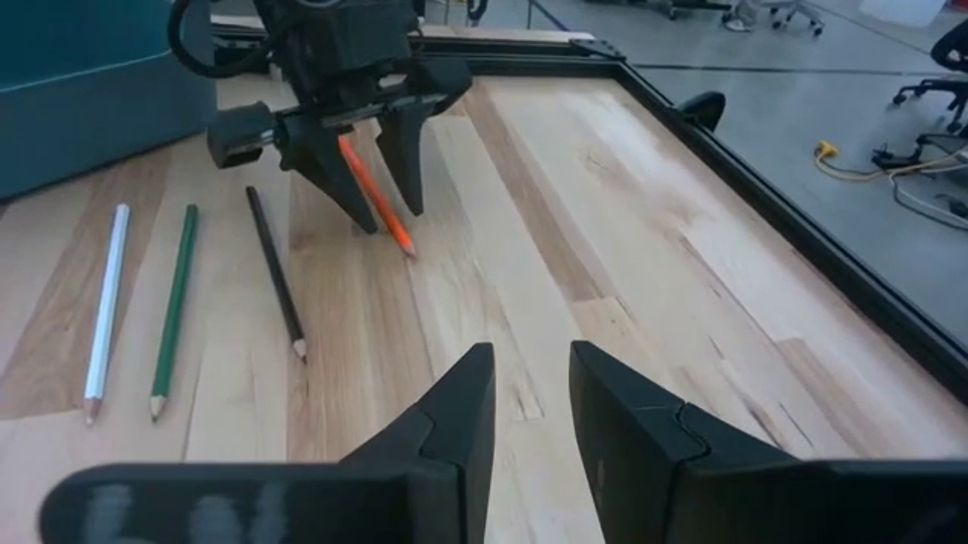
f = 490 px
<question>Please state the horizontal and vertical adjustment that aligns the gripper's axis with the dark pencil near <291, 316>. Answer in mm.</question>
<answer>The in-plane displacement from the gripper axis to the dark pencil near <291, 316> amounts to 126 millimeters left and 69 millimeters down.</answer>
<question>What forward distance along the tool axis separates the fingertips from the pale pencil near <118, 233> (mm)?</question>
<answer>The axial distance from the jaws to the pale pencil near <118, 233> is 213 millimeters.</answer>
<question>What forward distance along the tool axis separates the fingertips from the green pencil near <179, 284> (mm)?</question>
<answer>The axial distance from the jaws to the green pencil near <179, 284> is 179 millimeters.</answer>
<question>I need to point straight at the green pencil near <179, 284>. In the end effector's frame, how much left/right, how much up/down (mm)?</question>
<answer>Aligning the claw with the green pencil near <179, 284> in the gripper's frame takes 198 millimeters left and 54 millimeters down.</answer>
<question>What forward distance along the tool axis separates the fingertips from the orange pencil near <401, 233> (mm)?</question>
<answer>The axial distance from the jaws to the orange pencil near <401, 233> is 250 millimeters.</answer>
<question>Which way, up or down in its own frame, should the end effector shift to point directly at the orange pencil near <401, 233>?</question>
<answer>In the gripper's own frame, pointing straight at the orange pencil near <401, 233> requires the gripper to move down.</answer>
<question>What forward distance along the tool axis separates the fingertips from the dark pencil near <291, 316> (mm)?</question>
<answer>The axial distance from the jaws to the dark pencil near <291, 316> is 167 millimeters.</answer>
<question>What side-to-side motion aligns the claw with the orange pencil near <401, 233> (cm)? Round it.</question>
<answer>With respect to the gripper tips, the lateral displacement of the orange pencil near <401, 233> is 7 centimeters left.</answer>
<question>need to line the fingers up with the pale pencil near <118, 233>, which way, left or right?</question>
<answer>To center on the pale pencil near <118, 233>, the arm must translate left.</answer>
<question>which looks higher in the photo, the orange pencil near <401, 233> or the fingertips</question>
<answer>The orange pencil near <401, 233> is higher in the photo.</answer>
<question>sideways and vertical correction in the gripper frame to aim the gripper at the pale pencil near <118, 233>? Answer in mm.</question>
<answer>The alignment correction needed for the pale pencil near <118, 233> in the tool frame is 253 millimeters left and 31 millimeters down.</answer>
